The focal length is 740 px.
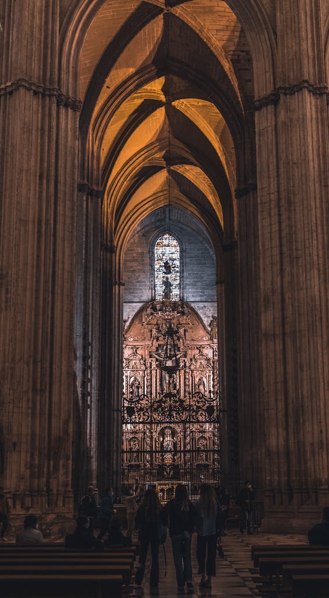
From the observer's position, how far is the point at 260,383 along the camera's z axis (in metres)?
22.0

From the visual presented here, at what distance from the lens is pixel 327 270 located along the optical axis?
1577 cm

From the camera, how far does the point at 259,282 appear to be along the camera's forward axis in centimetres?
2234

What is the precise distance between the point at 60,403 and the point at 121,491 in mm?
17396

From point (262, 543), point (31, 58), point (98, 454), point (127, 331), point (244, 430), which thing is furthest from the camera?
point (127, 331)

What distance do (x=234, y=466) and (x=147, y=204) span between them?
15.8 m

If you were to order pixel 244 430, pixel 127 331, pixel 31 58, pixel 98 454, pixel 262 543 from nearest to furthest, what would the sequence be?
pixel 262 543
pixel 31 58
pixel 244 430
pixel 98 454
pixel 127 331

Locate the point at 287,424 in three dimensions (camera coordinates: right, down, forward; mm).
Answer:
(2520, 2580, 15195)

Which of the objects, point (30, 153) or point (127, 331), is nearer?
point (30, 153)

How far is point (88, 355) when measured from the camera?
2381 centimetres

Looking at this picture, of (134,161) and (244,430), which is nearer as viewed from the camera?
(244,430)

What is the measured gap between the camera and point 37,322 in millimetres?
15102

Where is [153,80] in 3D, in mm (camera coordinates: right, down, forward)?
(-425, -8143, 27672)

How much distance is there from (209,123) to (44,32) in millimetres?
14338

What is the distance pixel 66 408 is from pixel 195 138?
1921 cm

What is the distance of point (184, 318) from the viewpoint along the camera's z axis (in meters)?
40.0

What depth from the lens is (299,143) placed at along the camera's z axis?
16.3 meters

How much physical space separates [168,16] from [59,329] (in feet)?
44.2

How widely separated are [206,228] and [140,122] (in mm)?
8793

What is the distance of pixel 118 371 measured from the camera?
108 feet

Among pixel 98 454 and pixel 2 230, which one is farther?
pixel 98 454

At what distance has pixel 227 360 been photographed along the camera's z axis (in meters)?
31.5

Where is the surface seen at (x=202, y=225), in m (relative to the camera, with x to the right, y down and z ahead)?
(2.03, -3.97, 39.88)
